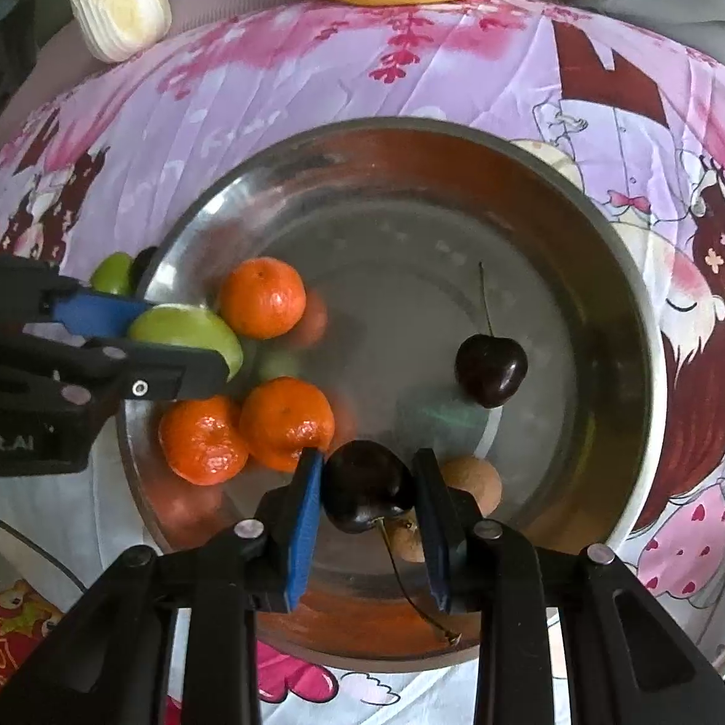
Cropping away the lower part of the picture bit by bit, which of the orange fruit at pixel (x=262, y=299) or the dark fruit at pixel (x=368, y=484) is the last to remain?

the orange fruit

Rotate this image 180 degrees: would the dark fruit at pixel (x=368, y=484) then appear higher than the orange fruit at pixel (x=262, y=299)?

yes

